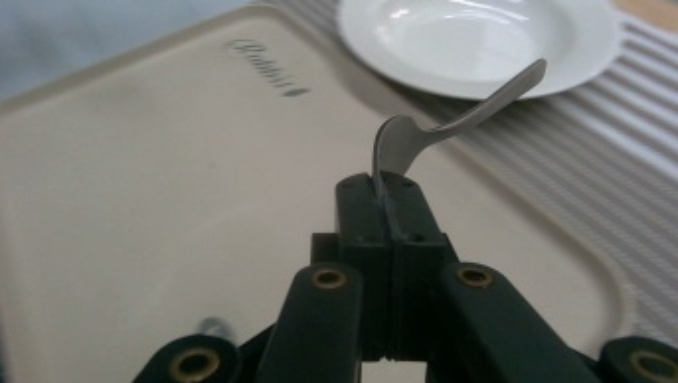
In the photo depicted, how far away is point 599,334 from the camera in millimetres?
204

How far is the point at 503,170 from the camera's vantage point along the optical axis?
27.4 centimetres

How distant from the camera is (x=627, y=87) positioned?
0.318 m

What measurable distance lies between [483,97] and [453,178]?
0.055m

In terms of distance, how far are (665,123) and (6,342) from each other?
1.357 feet

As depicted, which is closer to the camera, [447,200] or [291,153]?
[447,200]

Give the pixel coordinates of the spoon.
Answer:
(485,109)

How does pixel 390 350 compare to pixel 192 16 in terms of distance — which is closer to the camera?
pixel 390 350

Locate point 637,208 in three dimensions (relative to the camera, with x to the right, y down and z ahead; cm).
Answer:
(17.5, 1.0, 25.2)

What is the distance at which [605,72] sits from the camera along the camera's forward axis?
330mm

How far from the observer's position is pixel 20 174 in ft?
0.948

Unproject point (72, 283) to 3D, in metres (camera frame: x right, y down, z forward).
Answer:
(-0.149, 0.051, 0.237)

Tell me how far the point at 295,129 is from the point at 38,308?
0.185m

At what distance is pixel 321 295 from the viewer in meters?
0.069

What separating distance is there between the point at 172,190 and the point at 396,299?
228mm

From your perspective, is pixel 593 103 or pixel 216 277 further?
pixel 593 103

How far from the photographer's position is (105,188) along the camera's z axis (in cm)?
27.8

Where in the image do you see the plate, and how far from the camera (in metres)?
[479,16], 0.364 metres

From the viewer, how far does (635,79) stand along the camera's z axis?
323 millimetres
